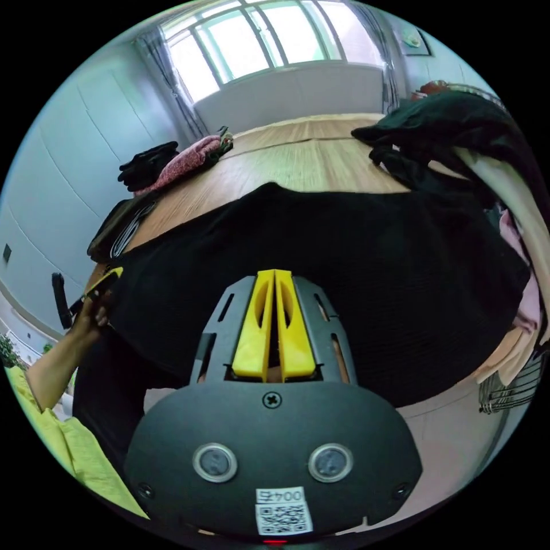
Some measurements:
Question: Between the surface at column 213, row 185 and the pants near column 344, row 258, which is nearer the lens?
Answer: The pants near column 344, row 258

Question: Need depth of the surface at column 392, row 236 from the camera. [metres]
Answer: 0.229 metres

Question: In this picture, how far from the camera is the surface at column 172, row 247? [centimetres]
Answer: 39.9 centimetres

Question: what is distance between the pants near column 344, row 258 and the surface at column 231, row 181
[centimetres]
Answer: 56.1 centimetres

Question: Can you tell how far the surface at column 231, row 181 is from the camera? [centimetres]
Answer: 55.6 centimetres

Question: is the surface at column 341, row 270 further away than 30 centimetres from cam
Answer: No

